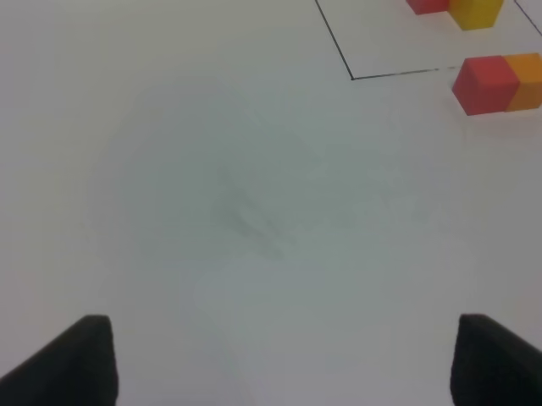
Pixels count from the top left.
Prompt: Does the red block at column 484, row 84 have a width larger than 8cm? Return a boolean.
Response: False

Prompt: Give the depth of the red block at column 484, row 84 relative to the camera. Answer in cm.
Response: Approximately 42.7cm.

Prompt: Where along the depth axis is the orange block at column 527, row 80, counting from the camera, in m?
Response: It's about 0.421m away.

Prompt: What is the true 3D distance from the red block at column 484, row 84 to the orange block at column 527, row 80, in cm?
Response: That's roughly 3.3cm.

